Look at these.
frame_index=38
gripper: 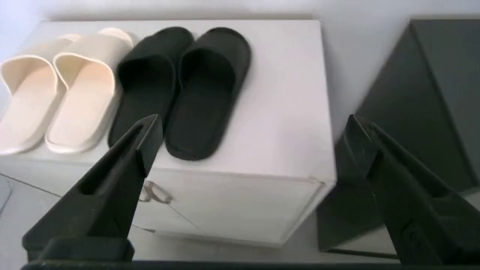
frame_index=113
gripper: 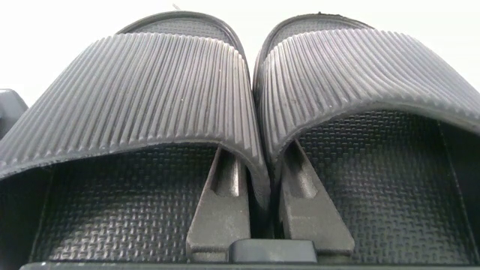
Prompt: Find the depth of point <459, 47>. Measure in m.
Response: Roughly 0.346 m from the viewpoint.

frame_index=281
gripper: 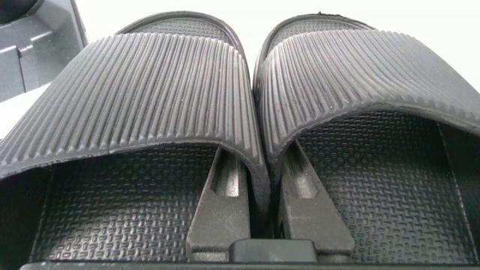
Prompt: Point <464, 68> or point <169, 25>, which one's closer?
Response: Point <169, 25> is closer.

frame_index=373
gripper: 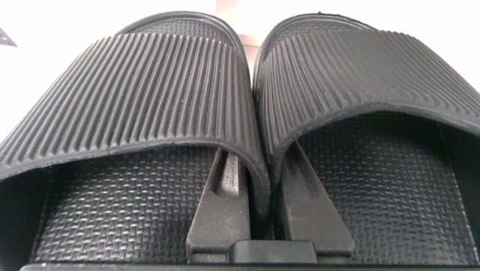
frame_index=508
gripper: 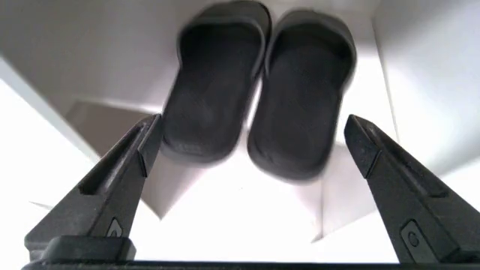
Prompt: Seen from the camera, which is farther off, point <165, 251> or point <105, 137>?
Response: It's point <165, 251>.

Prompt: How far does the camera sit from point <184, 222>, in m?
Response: Approximately 0.355 m.

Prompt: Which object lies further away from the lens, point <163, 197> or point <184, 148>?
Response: Point <163, 197> sits farther back.

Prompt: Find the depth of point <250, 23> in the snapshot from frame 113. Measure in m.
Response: About 0.366 m.

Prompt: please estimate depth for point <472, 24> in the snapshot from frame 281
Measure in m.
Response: Somewhere near 0.296 m.

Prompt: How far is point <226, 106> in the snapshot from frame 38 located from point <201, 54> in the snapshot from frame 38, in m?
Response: Straight line: 0.096 m.

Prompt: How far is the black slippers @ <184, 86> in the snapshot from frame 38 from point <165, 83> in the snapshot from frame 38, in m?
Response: Approximately 0.034 m.

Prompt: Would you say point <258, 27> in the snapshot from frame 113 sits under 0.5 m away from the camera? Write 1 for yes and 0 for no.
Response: 1

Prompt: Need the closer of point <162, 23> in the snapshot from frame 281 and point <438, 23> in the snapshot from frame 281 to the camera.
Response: I'd say point <162, 23> in the snapshot from frame 281.

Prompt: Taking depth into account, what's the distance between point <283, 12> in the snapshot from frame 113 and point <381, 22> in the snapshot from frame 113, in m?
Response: About 0.147 m, straight-line.

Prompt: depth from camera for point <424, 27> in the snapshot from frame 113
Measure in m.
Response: 0.358 m.

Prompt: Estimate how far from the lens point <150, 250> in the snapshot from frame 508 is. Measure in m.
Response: Close to 0.339 m.

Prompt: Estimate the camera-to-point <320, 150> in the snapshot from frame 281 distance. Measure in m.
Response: Roughly 0.110 m from the viewpoint.

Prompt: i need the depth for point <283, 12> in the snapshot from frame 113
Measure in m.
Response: It's about 0.377 m away.

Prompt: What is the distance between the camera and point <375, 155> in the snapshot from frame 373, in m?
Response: Roughly 0.133 m from the viewpoint.

